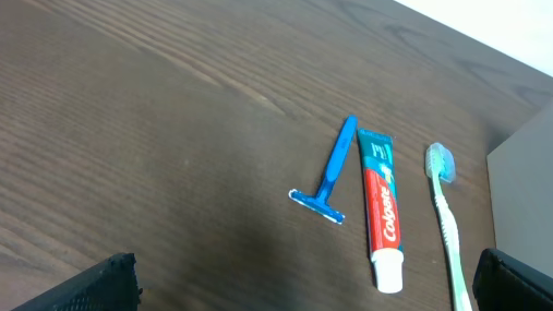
Is the x-value of the toothbrush at x=441, y=171 larger than that of the blue razor at x=314, y=203 in the image?
yes
If a cursor moved straight across the picture from left to right, would it pass the blue razor at x=314, y=203 before the toothbrush at x=441, y=171?
yes
If a marble started at the toothpaste tube at x=375, y=143 and rolled straight toward the left edge of the photo, would it cross the photo's centre line?
yes
If the toothpaste tube at x=375, y=143 were pushed sideways toward the image's nearest edge, would it go left or right?
right
